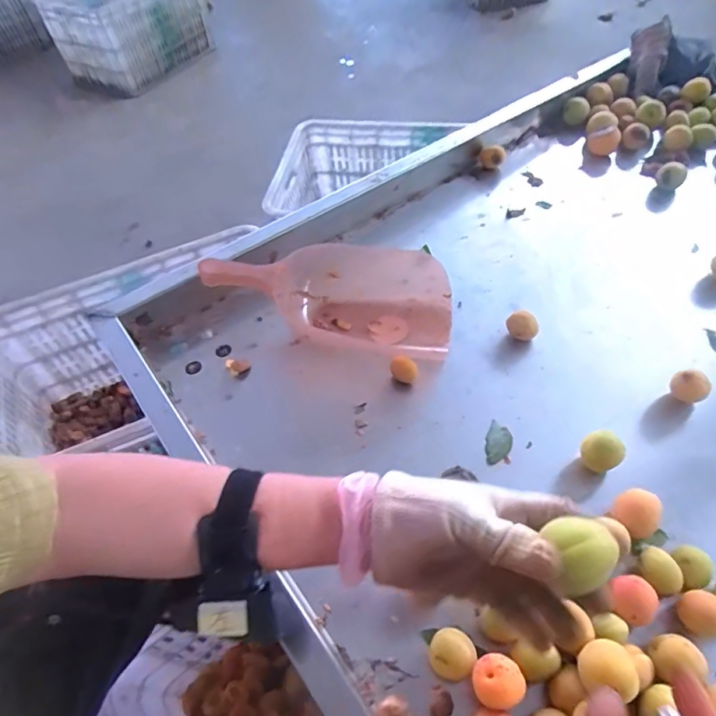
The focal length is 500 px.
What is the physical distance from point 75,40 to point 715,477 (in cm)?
239.8

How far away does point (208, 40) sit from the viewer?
2.178 metres

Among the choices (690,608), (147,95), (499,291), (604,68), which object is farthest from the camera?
(147,95)

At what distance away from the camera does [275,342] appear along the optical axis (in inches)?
24.23

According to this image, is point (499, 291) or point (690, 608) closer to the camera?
point (690, 608)

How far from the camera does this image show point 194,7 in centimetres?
207.5

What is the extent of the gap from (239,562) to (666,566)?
1.107 feet

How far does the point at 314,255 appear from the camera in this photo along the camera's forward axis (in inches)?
24.41

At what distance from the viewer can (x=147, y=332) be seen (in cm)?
62.6

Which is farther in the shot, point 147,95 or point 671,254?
point 147,95

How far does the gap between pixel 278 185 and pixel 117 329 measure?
59.7 centimetres

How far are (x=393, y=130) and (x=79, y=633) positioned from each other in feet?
3.697

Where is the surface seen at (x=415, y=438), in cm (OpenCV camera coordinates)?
(6.1, 8.6, 52.4)

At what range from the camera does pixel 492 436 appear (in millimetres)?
504

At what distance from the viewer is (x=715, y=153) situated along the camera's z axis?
0.789 m

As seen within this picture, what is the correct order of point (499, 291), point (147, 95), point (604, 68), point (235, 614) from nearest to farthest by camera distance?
point (235, 614)
point (499, 291)
point (604, 68)
point (147, 95)

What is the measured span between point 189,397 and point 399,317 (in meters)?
0.265

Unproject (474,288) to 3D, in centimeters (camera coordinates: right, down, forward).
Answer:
(14.9, -8.6, 64.2)

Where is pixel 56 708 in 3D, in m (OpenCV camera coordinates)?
(-0.237, 0.276, 0.383)

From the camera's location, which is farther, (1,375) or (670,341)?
(1,375)

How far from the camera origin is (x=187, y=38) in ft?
6.832

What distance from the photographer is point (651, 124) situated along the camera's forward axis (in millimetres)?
820

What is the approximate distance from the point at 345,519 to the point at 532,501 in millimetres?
120
